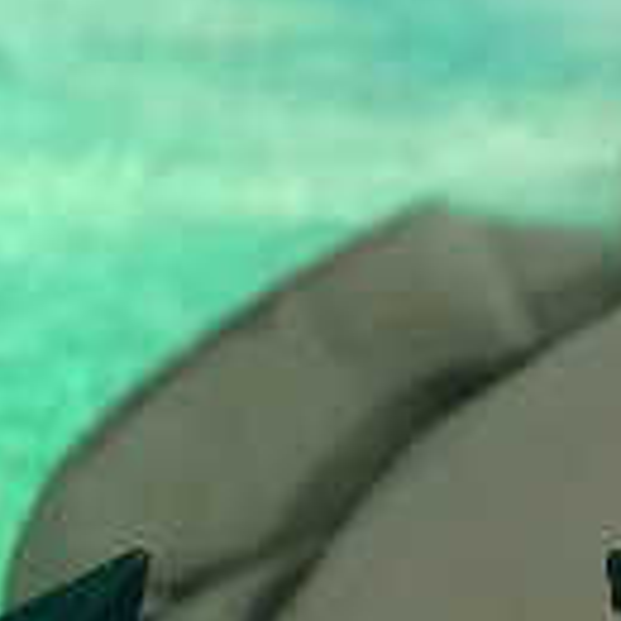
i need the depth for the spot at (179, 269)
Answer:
32.5 cm
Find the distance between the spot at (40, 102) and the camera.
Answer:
31.7 cm
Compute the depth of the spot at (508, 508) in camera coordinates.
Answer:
31.3 cm
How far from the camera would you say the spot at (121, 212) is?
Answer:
32.1 cm
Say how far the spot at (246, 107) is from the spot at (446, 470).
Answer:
12.0 cm
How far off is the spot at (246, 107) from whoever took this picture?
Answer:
33.9 cm
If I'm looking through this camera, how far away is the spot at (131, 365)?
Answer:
31.5 cm
